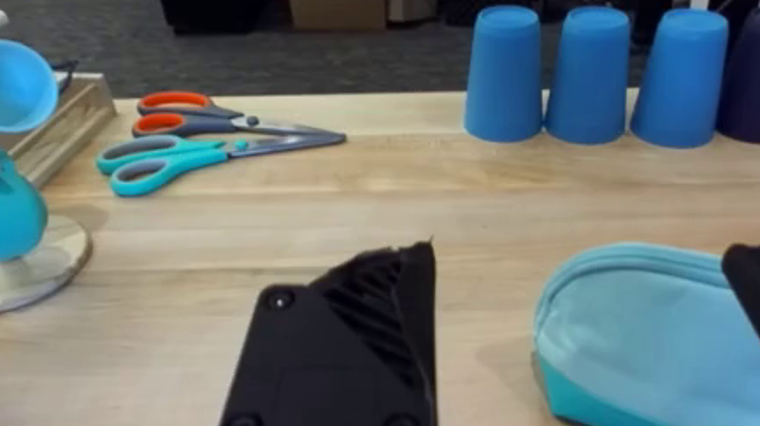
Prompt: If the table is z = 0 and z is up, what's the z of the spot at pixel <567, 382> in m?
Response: 0.029 m

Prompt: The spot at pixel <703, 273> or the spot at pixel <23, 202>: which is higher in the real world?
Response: the spot at pixel <703, 273>

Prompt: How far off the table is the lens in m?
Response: 0.295 m

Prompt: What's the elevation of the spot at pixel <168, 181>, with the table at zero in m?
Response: 0.000 m

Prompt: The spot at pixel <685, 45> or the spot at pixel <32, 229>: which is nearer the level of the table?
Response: the spot at pixel <32, 229>

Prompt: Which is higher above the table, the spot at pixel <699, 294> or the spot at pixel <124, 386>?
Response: the spot at pixel <699, 294>

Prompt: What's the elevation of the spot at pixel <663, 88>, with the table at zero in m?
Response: 0.050 m

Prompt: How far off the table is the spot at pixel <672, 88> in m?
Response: 0.051 m

